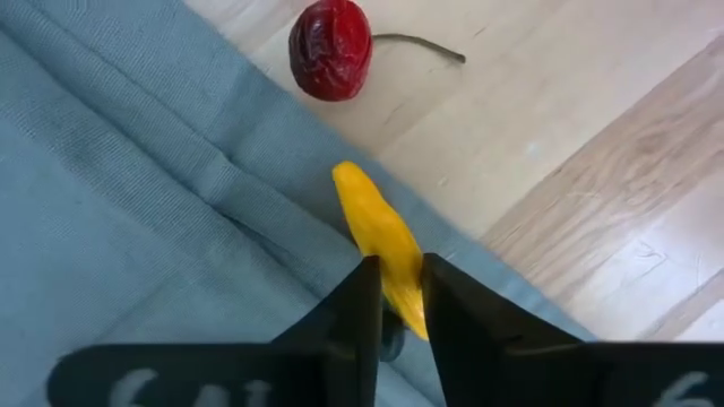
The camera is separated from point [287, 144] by 101 millimetres.
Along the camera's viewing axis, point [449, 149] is 115 millimetres out.
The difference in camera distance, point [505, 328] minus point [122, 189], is -27 millimetres.
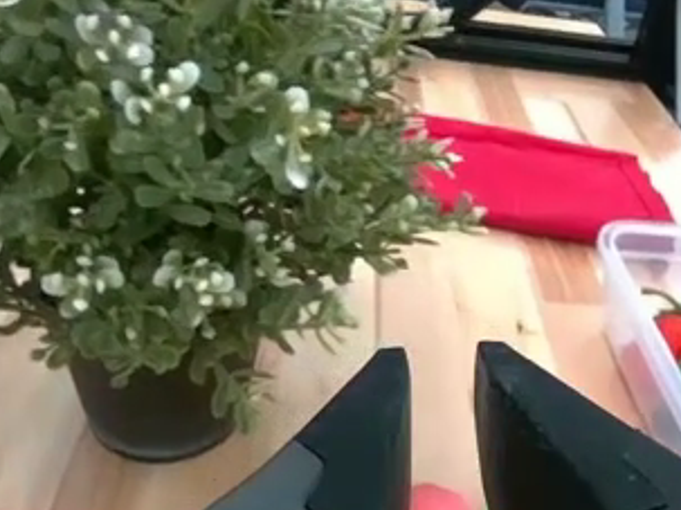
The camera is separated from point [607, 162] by 529 millimetres.
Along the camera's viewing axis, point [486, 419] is 96 millimetres out.
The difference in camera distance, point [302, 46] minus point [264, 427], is -123 millimetres.
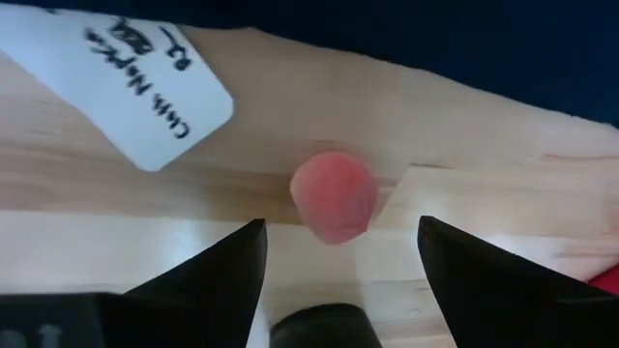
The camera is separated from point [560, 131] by 128 millimetres.
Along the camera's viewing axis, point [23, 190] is 96 millimetres out.
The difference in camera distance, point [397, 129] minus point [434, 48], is 20 millimetres.
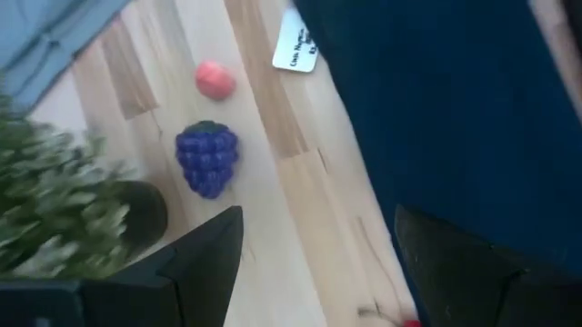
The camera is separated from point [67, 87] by 293 millimetres.
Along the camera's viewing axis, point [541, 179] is 194 millimetres out.
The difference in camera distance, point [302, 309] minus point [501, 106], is 49 millimetres.
